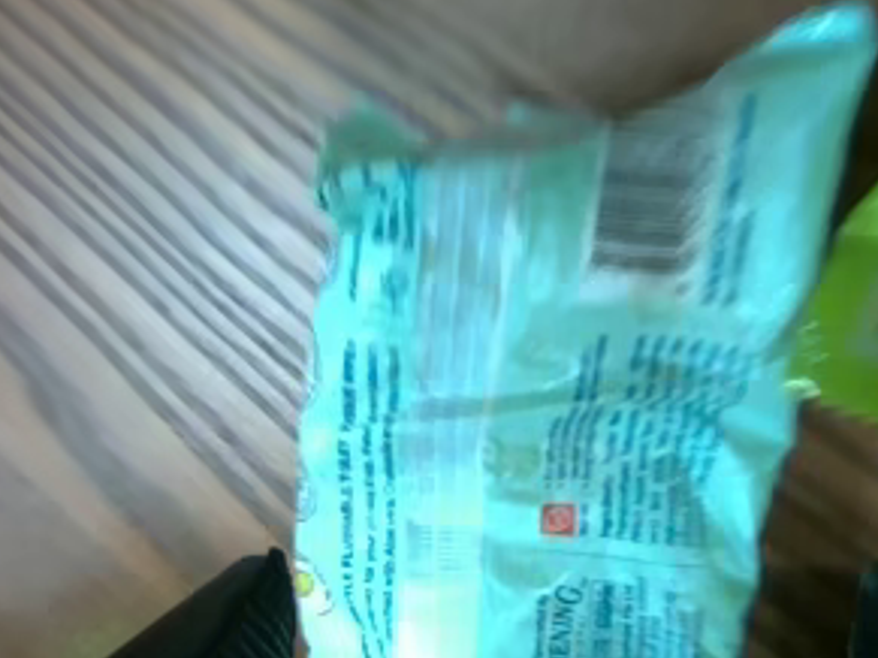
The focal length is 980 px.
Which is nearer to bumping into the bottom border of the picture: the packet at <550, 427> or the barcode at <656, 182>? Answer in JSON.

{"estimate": "the packet"}

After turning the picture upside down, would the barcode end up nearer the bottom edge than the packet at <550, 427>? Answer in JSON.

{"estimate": "yes"}

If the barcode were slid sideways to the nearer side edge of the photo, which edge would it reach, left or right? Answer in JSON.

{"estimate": "right"}

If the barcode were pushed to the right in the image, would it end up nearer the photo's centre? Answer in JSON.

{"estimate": "no"}

